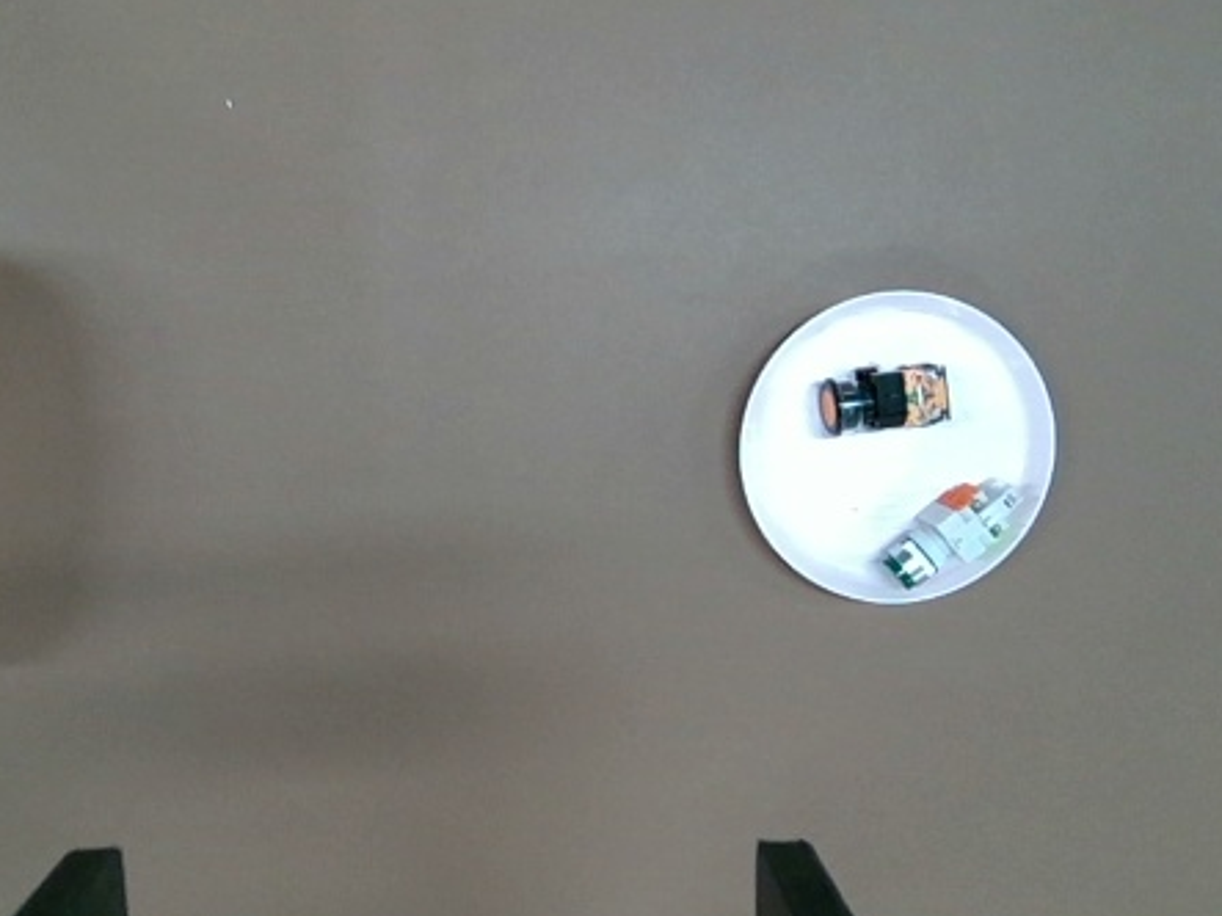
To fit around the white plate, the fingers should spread 7.3 inches.
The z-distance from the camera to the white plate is 25.4 inches.
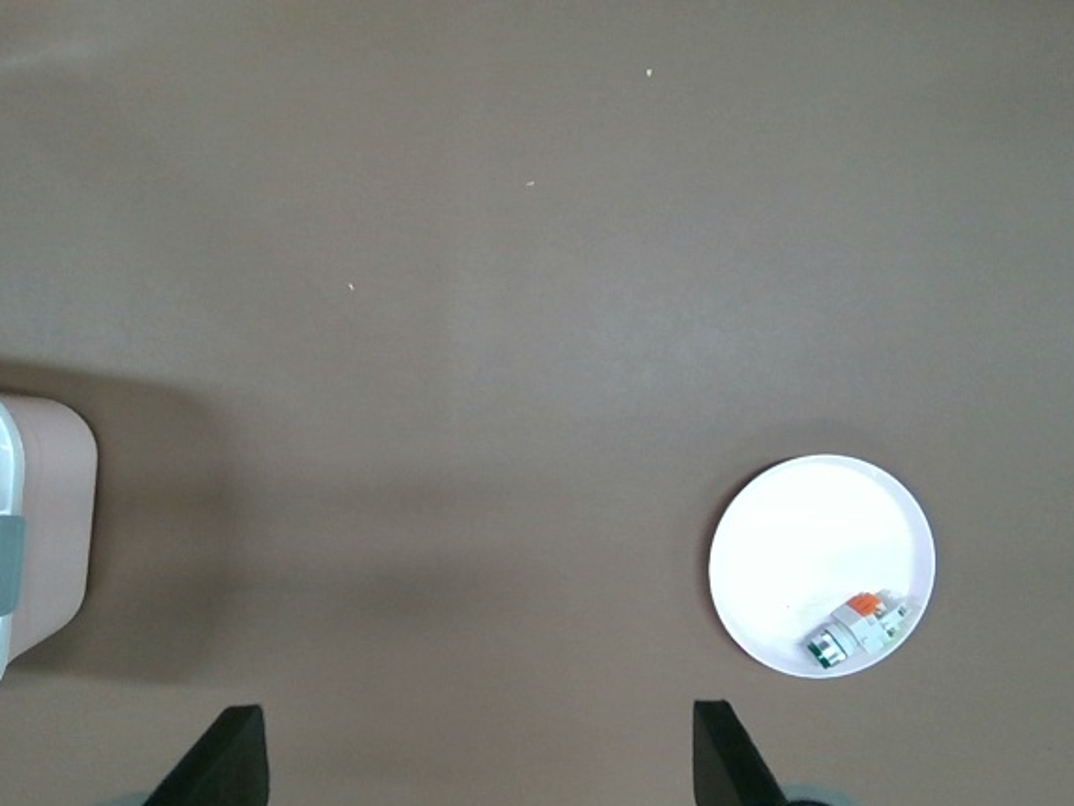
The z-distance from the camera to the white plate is 23.6 inches.
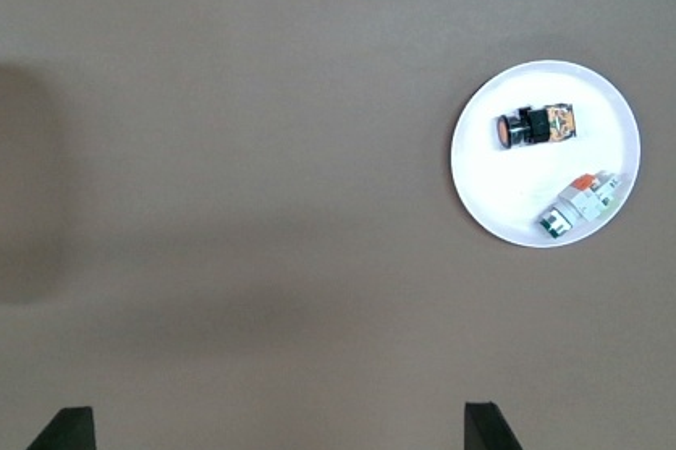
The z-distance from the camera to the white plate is 25.0 inches.
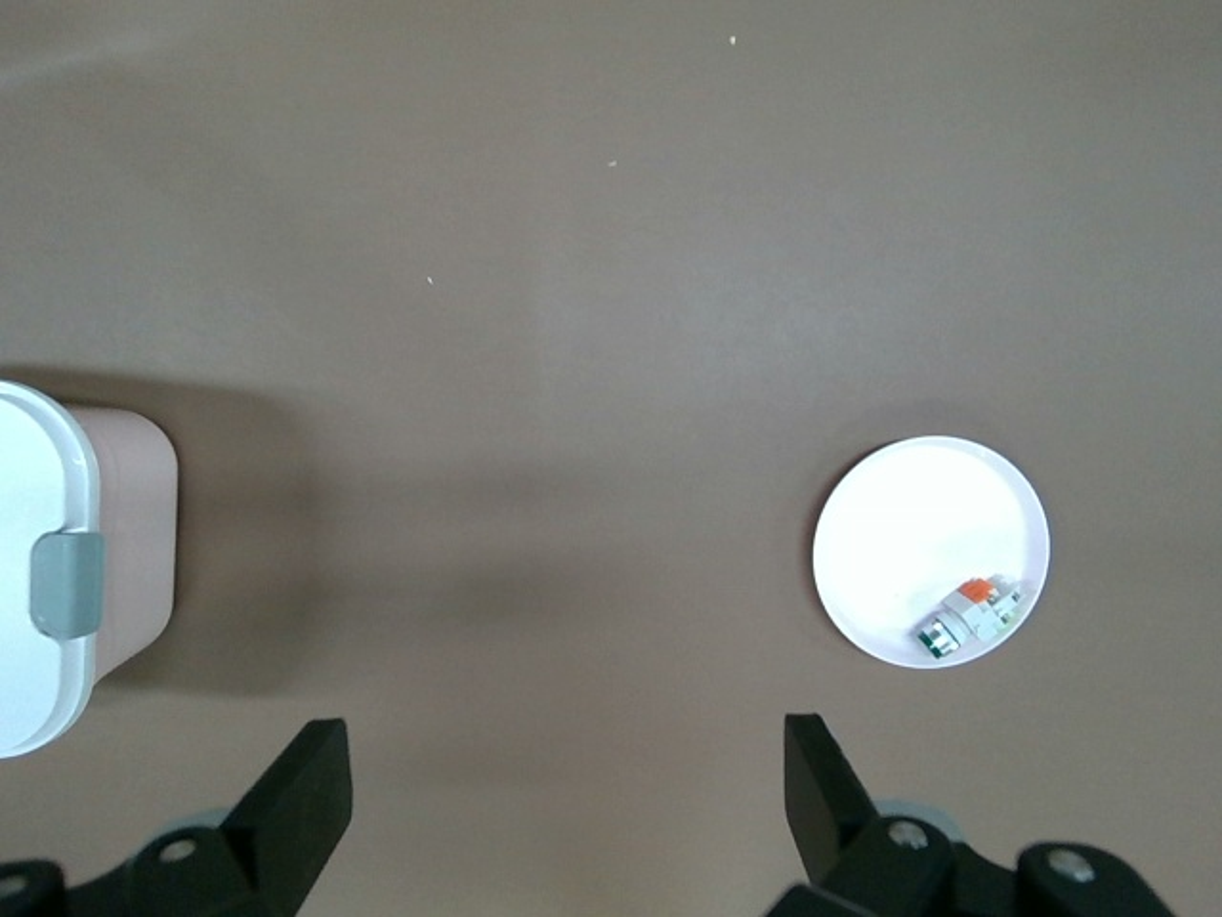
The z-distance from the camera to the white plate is 23.0 inches.
